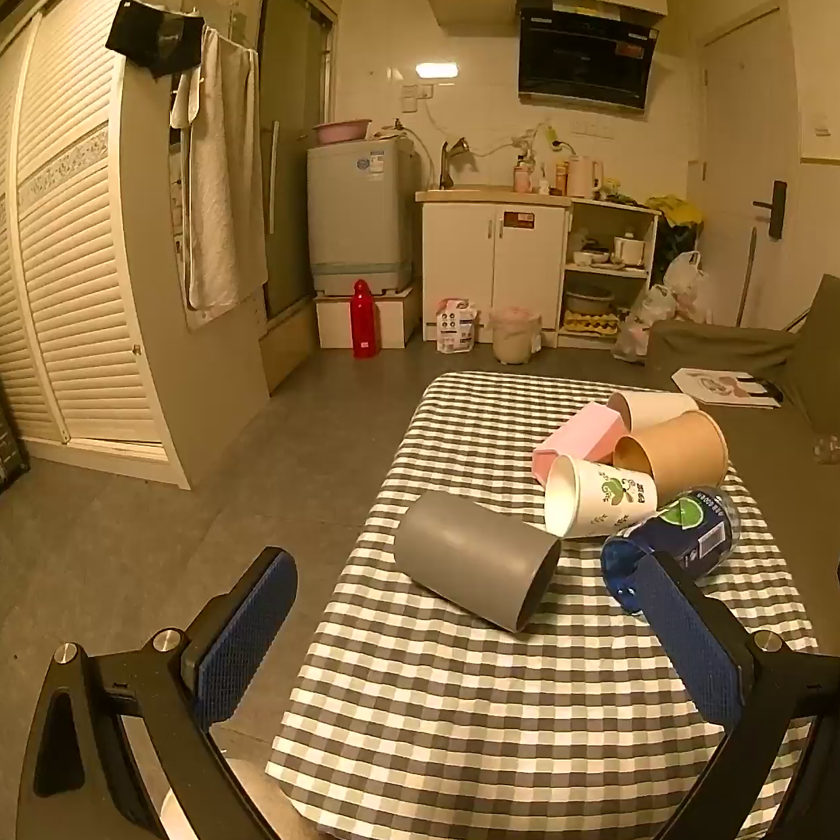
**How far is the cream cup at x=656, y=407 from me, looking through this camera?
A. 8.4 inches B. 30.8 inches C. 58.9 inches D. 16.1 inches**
D

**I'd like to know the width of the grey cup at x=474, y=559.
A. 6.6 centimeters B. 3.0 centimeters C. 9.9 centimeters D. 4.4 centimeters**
A

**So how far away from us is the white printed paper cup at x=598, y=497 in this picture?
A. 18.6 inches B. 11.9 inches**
B

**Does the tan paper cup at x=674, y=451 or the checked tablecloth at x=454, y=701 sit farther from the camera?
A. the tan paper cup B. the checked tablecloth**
A

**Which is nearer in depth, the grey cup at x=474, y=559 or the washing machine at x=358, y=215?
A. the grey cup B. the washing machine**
A

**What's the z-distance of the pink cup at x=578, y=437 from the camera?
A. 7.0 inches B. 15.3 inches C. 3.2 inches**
B

